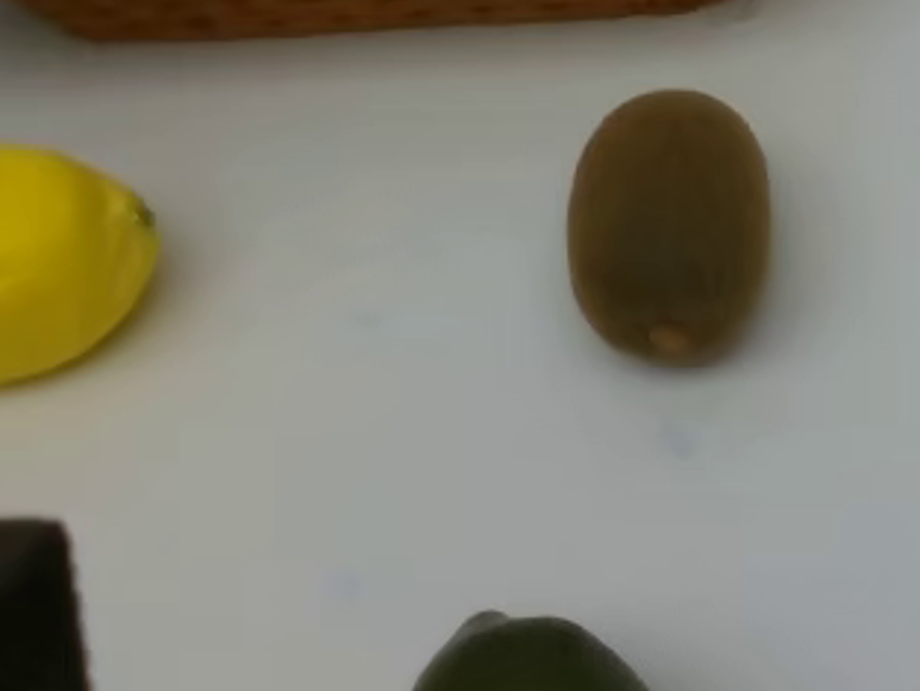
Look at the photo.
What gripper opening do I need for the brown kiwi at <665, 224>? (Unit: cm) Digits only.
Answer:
5.2
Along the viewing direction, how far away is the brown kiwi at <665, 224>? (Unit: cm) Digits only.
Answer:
44.4
